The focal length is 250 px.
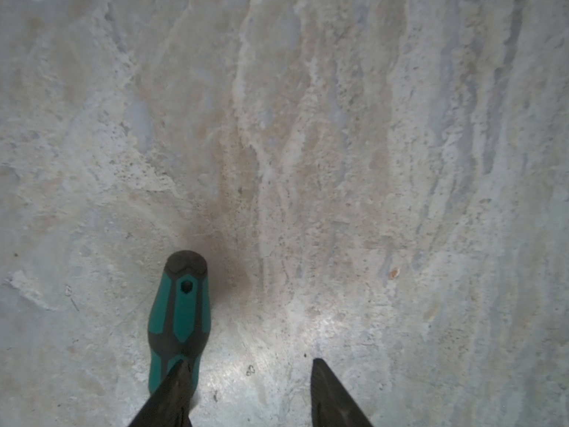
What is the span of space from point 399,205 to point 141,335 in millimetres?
139

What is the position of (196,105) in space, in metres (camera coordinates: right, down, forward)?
(-0.040, -0.045, 0.109)

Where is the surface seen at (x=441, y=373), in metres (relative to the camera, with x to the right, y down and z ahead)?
(0.082, 0.080, 0.141)

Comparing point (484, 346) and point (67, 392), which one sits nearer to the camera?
point (67, 392)

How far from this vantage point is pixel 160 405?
5.9 cm

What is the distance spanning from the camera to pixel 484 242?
0.141 metres

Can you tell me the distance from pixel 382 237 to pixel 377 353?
0.184 feet

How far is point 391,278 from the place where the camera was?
132 mm

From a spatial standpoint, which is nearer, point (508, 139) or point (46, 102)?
point (46, 102)

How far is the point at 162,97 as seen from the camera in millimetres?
106

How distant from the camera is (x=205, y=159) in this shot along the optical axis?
0.111m

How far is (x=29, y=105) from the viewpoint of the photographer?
9.5cm

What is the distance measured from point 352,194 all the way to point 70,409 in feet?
0.565

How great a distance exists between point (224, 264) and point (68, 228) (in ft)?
0.243

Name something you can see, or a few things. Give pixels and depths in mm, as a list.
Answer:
- green-handled screwdriver (179, 312): 89 mm

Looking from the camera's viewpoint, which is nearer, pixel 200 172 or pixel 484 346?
pixel 200 172

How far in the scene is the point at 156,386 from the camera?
0.299 feet

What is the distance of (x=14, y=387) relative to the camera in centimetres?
9.7
